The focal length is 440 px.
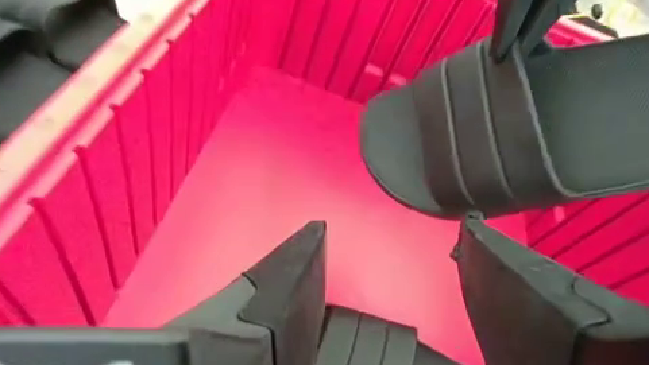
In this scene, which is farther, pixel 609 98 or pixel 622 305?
pixel 609 98

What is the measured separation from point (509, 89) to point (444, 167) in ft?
0.22

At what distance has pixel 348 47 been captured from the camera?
517mm

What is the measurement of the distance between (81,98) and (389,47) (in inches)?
14.16

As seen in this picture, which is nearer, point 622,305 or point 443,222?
point 622,305

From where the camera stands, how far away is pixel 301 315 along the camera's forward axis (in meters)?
0.08

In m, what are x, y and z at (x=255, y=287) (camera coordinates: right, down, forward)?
(-0.011, 0.017, 0.071)

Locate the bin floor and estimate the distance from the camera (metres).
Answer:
(306, 174), 0.490 metres

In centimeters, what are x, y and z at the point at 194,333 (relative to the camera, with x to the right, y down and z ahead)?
(-1.1, 1.3, 3.8)

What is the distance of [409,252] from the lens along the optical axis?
46.9cm

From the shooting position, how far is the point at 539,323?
6.8cm

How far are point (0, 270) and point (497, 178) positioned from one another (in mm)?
249

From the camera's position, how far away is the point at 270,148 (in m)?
0.49

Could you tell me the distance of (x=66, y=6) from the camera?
44.7 centimetres

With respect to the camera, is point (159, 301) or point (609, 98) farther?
point (159, 301)

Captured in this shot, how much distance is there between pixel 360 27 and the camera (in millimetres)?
493

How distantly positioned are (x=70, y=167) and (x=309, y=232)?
16.9 centimetres

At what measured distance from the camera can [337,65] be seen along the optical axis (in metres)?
0.54
